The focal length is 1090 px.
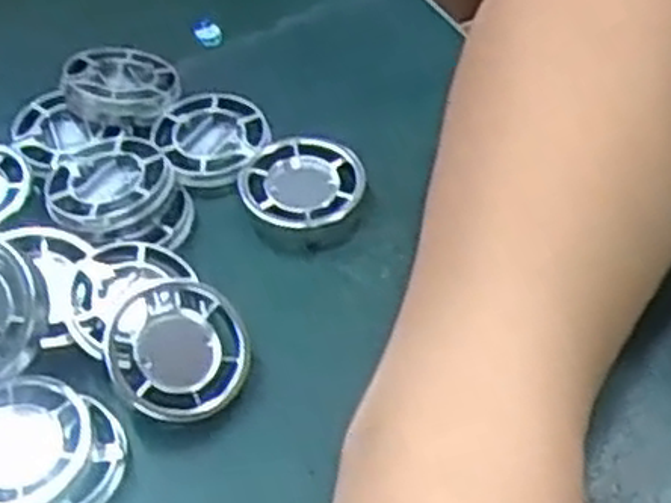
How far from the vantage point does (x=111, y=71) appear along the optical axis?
380 millimetres

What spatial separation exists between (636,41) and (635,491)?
4.83 inches

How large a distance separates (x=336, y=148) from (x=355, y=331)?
6.8 cm

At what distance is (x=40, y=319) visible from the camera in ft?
0.95

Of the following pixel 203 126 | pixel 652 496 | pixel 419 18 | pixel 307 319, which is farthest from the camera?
pixel 419 18

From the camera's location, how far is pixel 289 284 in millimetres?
328

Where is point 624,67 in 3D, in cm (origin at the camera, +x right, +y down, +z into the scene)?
(8.0, -5.1, 29.7)

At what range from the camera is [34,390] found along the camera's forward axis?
11.27 inches

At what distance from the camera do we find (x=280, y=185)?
1.118 feet

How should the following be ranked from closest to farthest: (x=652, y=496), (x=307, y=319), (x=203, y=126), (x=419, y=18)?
1. (x=652, y=496)
2. (x=307, y=319)
3. (x=203, y=126)
4. (x=419, y=18)

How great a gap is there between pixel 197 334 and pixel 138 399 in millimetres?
25

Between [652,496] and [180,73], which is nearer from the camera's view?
[652,496]

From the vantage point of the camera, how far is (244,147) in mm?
355

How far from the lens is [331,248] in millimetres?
333

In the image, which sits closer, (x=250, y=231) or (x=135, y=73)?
(x=250, y=231)

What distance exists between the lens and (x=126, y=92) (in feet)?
1.22

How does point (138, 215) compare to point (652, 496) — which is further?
point (138, 215)

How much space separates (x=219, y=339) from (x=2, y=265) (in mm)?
61

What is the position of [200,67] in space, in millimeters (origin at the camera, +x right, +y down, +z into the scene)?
(-48, -65, 382)

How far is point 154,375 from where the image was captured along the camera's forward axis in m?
0.29

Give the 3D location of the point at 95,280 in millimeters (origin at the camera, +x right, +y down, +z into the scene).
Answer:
(-68, 8, 311)

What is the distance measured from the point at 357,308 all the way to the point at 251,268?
0.04m

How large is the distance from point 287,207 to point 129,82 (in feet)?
0.27
